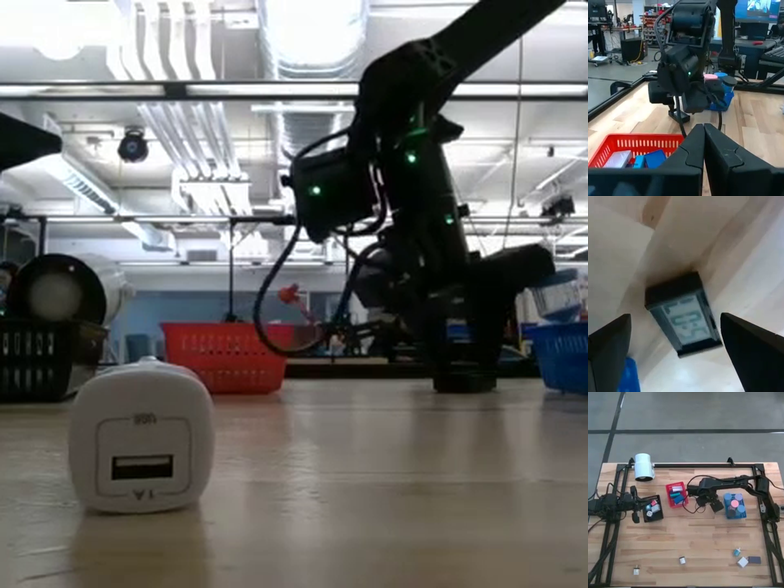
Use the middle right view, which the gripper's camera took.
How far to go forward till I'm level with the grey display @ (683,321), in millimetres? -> 7 millimetres.
